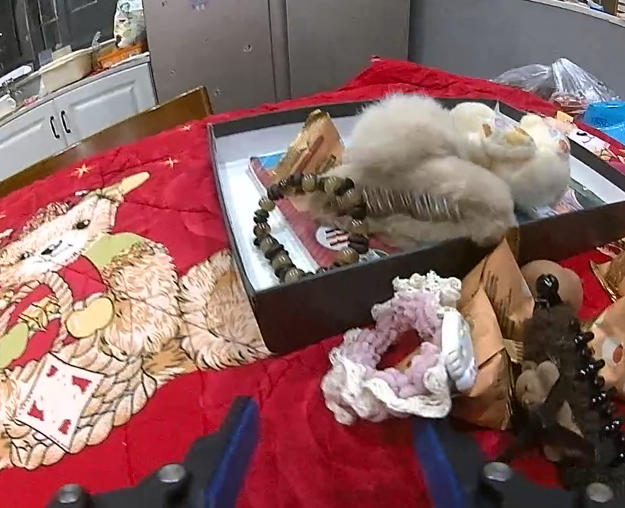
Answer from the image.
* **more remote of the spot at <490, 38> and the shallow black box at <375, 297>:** The spot at <490, 38>
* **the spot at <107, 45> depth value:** 50.7 in
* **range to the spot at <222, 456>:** 3.2 in
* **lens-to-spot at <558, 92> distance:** 19.0 in
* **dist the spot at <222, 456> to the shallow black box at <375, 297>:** 3.6 in
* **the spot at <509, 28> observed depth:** 30.8 in
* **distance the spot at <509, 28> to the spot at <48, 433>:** 47.5 in
